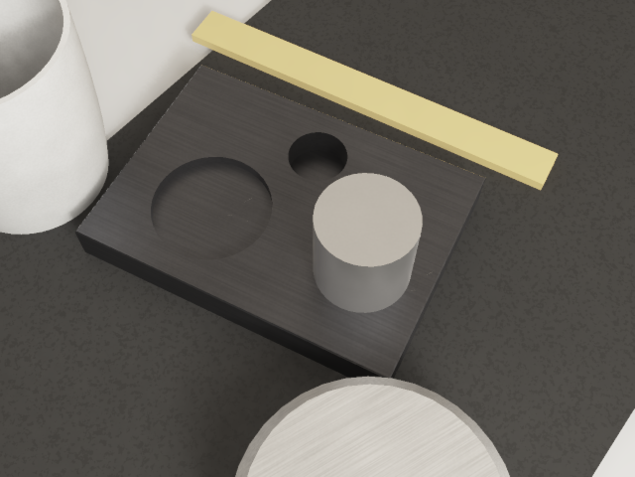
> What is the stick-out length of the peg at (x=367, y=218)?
3.5 cm
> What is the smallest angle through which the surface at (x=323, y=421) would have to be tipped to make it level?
0°
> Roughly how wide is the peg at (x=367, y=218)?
3.6 cm
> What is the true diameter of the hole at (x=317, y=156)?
2.3 cm
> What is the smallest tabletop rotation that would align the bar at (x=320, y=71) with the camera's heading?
62°
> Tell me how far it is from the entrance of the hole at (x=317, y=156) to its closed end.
1.2 cm
